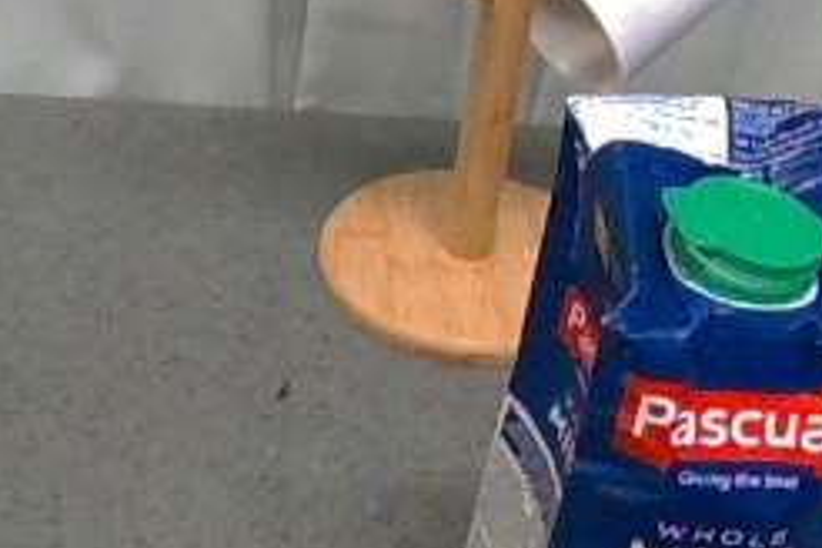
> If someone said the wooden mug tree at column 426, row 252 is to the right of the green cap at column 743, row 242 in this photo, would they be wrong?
yes
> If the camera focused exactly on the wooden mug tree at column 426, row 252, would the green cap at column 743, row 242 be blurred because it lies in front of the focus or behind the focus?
in front of the focus
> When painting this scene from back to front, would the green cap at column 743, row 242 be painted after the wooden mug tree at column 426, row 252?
yes
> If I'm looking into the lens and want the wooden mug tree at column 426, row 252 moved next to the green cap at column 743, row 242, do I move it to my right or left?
left
